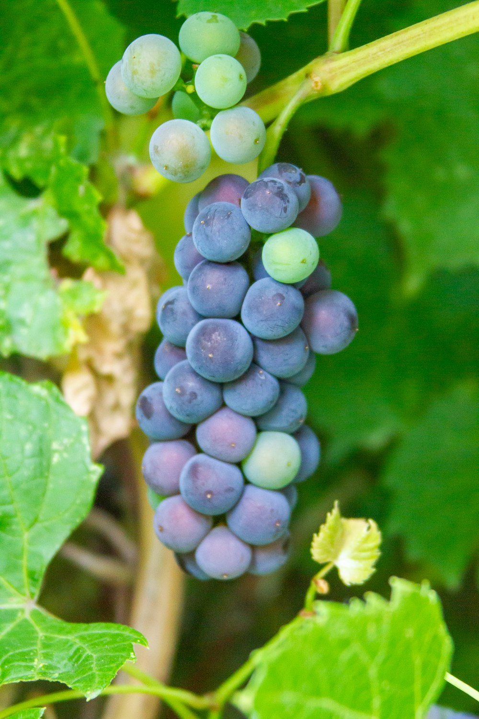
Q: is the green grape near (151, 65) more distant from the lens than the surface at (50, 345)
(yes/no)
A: no
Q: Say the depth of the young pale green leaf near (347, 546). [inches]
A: That's 10 inches.
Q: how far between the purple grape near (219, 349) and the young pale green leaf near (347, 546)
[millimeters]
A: Estimated: 67 millimeters.
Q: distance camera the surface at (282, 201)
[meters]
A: The surface at (282, 201) sits about 0.23 meters away.
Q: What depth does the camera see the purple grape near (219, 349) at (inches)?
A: It's 9 inches away.
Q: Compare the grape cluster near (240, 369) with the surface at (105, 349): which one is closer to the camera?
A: I'd say the grape cluster near (240, 369).
